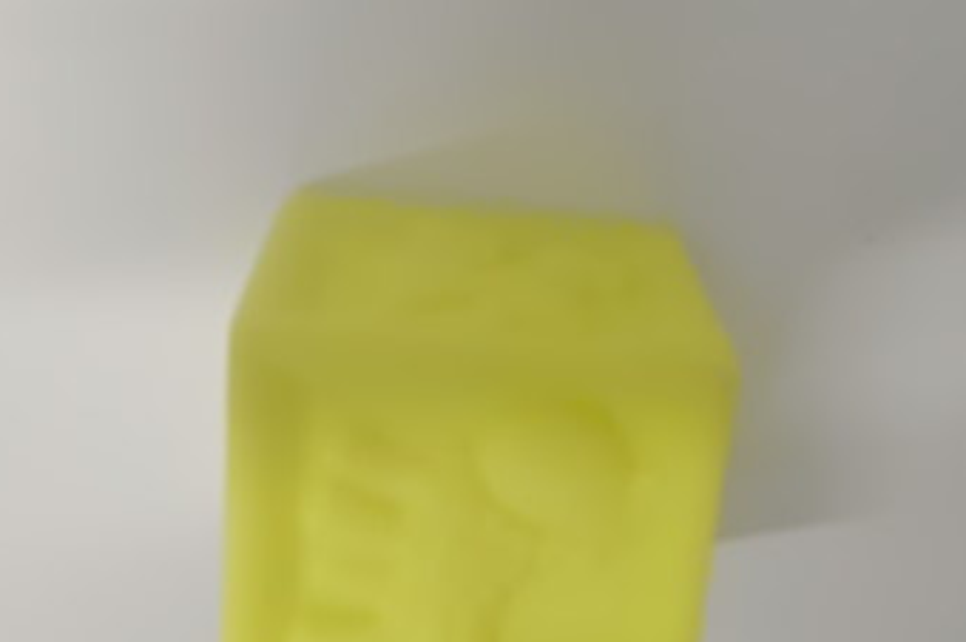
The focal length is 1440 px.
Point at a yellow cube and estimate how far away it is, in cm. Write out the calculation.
Location: (481, 399)
Opposite edges: (230, 473), (714, 514)
Apparent size = sqrt((714 - 230)^2 + (514 - 473)^2) = 486 px
Physical size: about 5.2 cm
Distance = focal length * physical size / apparent size = 1440 * 5.2 / 486 = 15.4 cm
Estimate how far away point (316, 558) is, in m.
0.15
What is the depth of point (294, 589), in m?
0.15
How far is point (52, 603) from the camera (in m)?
0.22
